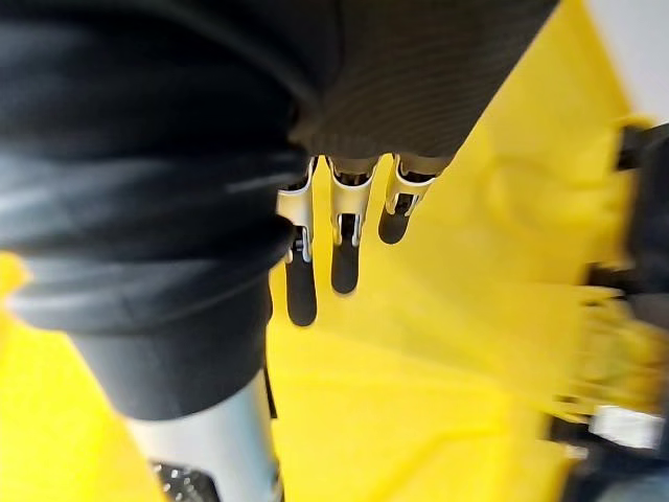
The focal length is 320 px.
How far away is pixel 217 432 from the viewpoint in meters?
0.065

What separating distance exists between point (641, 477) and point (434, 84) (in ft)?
1.082

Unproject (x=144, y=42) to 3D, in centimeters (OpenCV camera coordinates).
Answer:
(-2.2, -2.7, 3.7)

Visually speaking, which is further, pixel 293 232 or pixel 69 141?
pixel 293 232

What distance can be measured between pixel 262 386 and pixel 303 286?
3.54 inches

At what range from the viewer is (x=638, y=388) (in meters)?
0.228

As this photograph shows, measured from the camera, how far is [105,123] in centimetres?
4.0

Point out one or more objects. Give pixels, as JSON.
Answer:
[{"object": "yellow lid", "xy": [439, 397]}]

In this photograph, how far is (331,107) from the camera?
64mm

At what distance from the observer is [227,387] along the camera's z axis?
6.3cm

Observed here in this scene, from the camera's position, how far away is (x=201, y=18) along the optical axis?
3.8cm

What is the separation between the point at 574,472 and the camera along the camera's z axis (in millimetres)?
244

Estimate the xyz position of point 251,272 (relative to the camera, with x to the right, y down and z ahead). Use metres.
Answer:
(-0.013, 0.001, 0.056)

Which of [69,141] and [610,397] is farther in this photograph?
[610,397]

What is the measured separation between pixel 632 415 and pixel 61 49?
0.340 meters

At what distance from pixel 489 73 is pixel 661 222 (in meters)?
0.291

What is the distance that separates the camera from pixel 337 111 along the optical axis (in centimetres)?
6.6

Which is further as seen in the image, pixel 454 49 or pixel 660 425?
pixel 660 425
